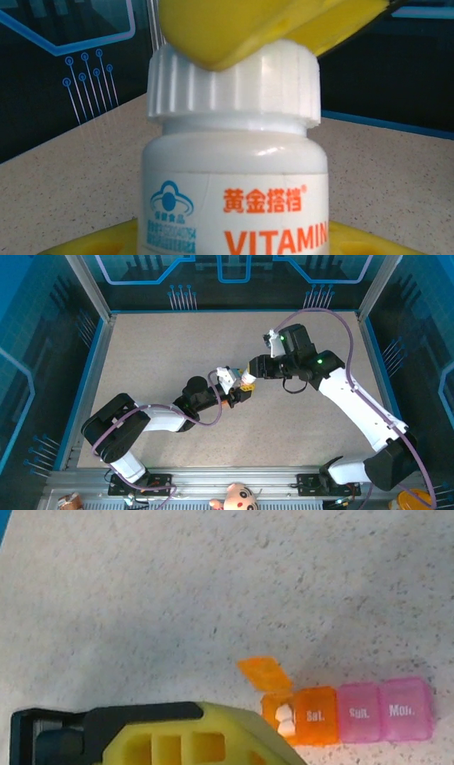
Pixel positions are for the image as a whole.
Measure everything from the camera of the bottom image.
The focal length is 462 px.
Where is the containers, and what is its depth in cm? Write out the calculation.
Pixel: (350, 713)
Opposite edges: (262, 698), (433, 721)
Apparent size = sqrt((433 - 262)^2 + (721 - 698)^2) = 173 px
Real size ≈ 11.8 cm
Depth = focal length * real size / apparent size = 462 * 11.8 / 173 = 31.5 cm
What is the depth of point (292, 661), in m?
0.357
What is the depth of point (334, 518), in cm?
35.7
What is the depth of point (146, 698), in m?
0.432
